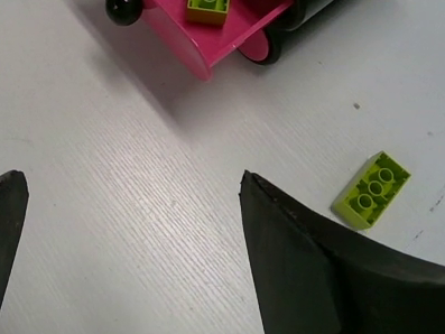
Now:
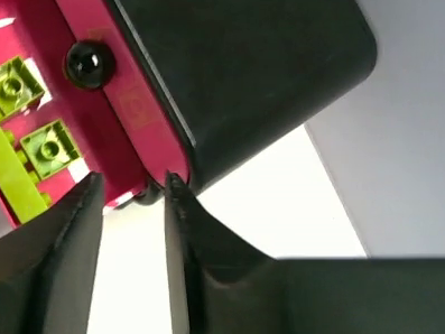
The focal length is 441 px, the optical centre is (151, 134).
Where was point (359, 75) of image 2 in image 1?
out of view
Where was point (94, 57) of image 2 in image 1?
out of view
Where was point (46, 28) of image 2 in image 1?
out of view
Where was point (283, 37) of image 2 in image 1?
out of view
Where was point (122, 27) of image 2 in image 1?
out of view
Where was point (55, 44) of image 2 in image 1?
out of view
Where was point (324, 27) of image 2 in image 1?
out of view
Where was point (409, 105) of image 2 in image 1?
out of view
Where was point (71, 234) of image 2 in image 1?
on the gripper
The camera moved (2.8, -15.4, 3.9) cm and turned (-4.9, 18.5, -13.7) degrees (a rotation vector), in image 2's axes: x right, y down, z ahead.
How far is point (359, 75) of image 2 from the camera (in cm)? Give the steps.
Same point in image 1: out of view, so can't triangulate
Estimated depth ≈ 32.2 cm
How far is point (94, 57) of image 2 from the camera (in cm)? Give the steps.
Same point in image 1: out of view, so can't triangulate
Estimated depth ≈ 24.8 cm
